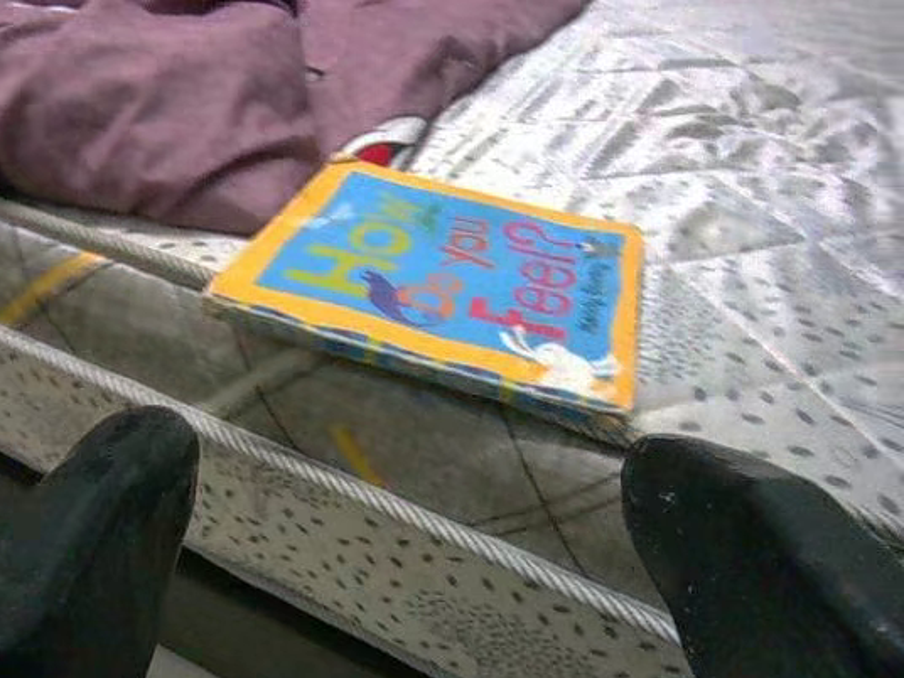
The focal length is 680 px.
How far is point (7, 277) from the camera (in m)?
0.397
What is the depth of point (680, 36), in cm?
70.1
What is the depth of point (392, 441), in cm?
31.7
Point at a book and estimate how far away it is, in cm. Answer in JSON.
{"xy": [439, 280], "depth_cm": 33.8}
